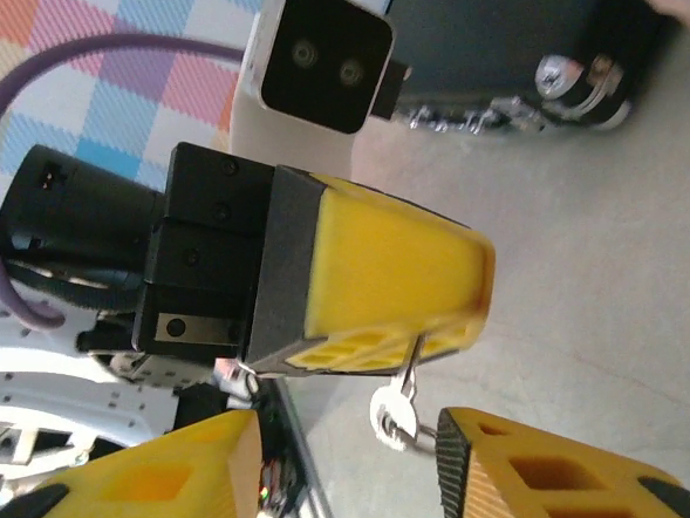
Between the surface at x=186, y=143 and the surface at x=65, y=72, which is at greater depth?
The surface at x=65, y=72.
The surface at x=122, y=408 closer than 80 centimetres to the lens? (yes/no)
Yes.
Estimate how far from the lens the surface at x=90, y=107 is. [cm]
About 65.5 centimetres.
